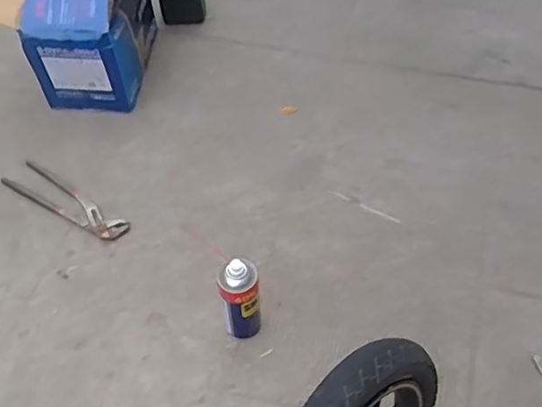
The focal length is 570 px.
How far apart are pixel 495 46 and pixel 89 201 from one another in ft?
3.496

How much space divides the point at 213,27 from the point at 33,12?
1.532ft

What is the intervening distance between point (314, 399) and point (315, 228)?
0.590 meters

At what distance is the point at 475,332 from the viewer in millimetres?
960

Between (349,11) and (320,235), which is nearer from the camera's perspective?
(320,235)

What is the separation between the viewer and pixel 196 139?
4.347 feet

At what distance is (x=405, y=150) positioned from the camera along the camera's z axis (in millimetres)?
1338

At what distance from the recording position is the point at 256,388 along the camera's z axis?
2.997 ft

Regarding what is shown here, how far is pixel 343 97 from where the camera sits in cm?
141.7

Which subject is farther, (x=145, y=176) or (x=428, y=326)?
(x=145, y=176)

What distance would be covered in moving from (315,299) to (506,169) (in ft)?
1.923

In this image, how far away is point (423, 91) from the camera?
1.458 meters

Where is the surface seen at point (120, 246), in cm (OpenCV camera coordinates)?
(-29.4, 9.0, 111.0)

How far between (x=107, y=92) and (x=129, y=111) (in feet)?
0.256

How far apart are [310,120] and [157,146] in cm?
35.3

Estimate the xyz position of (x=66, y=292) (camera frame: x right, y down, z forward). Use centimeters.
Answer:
(-38.5, 17.1, 105.9)

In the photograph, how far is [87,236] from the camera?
1.125 m

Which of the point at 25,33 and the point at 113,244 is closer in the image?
the point at 113,244

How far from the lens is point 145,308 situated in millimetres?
1000

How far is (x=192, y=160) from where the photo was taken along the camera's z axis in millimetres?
1280

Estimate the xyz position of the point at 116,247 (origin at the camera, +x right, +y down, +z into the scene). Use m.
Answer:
(-0.299, 0.091, 1.103)

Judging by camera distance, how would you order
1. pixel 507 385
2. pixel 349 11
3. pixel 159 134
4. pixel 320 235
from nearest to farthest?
pixel 507 385 < pixel 320 235 < pixel 159 134 < pixel 349 11

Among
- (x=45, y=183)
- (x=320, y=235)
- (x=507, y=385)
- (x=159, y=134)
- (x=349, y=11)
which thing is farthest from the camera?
(x=349, y=11)
